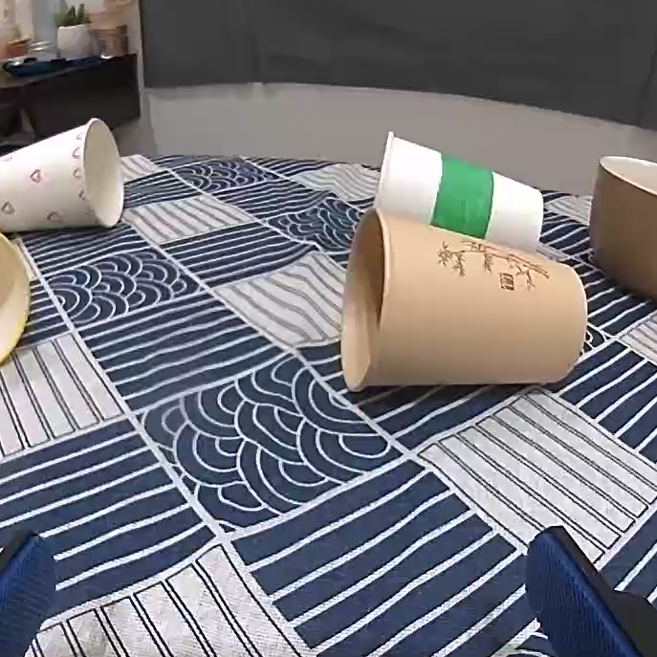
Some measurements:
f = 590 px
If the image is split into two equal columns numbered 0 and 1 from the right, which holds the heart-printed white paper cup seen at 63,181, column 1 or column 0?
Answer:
Column 1.
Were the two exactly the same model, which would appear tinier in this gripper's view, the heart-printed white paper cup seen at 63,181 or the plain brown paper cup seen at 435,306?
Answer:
The heart-printed white paper cup.
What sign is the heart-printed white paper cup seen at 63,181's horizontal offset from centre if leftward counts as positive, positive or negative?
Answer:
Positive.
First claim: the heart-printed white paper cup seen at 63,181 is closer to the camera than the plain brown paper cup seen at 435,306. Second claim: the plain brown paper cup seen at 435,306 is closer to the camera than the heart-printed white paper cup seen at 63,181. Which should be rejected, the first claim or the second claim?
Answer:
The first claim.
